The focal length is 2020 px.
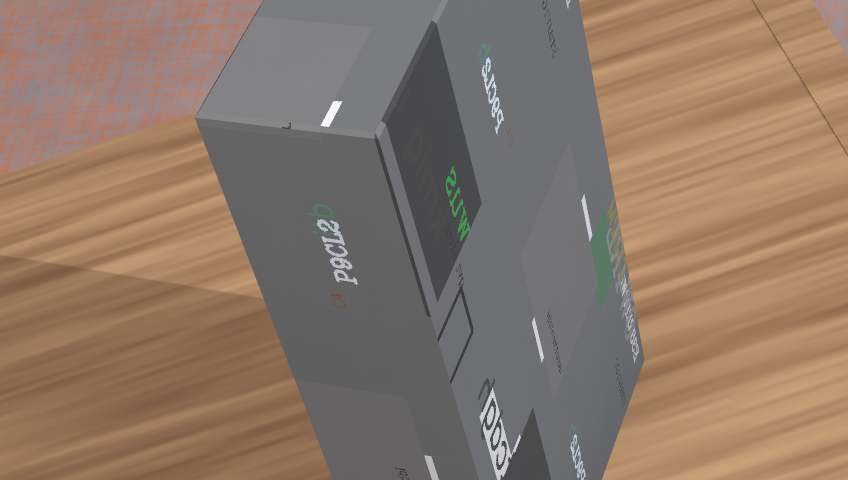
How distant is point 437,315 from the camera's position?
15.18 inches

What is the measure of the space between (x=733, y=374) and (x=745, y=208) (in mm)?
59

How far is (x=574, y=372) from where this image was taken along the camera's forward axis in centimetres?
47.3

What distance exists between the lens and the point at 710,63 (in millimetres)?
602

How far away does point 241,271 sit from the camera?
58.1 cm

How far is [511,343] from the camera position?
428 millimetres

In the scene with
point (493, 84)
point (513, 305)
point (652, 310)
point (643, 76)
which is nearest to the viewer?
point (493, 84)

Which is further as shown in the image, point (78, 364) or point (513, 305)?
point (78, 364)

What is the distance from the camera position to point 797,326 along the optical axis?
1.732 feet

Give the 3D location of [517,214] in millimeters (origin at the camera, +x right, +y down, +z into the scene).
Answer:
(19, -5, 421)

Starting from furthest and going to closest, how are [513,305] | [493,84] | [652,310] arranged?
[652,310] → [513,305] → [493,84]

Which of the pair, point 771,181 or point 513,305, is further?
point 771,181

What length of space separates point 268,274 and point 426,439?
5.2cm

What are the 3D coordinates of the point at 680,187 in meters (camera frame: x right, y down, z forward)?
(0.072, -0.015, 0.570)

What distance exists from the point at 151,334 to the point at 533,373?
0.16m

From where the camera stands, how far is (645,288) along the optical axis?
54.7cm

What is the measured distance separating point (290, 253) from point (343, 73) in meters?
0.04

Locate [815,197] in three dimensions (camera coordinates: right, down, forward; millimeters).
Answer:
(108, -12, 558)

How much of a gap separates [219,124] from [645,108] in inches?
10.05

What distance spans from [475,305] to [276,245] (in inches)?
1.80

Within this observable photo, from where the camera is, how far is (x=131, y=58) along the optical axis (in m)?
1.17

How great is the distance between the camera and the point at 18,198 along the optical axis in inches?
24.46

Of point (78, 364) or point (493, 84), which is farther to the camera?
point (78, 364)
